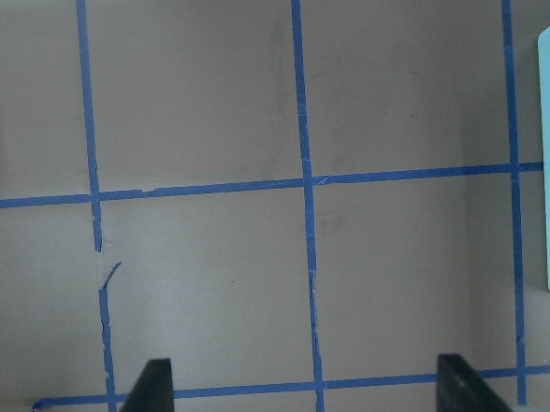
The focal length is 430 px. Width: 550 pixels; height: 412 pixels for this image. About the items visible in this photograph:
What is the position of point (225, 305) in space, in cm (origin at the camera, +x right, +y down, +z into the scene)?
(-5.8, 11.6, 50.7)

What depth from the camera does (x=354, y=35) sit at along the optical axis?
0.489 m

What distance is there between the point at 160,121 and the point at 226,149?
0.270 ft

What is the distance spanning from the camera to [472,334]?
0.509 m

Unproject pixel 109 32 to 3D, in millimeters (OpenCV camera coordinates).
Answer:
(-187, -198, 489)

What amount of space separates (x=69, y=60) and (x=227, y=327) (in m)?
0.358

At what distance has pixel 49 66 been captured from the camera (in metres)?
0.491

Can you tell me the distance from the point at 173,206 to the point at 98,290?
0.132m

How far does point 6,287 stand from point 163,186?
22.2 cm

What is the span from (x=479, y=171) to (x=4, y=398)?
0.622 metres

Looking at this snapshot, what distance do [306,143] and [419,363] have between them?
0.292 meters

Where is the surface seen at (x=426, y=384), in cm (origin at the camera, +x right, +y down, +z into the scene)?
(18.0, 21.2, 51.2)

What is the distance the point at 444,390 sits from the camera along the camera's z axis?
5.47 inches

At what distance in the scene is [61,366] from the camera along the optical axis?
0.511m

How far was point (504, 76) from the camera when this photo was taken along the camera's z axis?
1.611ft

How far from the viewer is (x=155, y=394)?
12.4 cm

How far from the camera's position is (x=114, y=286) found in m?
0.506

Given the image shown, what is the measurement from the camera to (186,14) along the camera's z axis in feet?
1.602
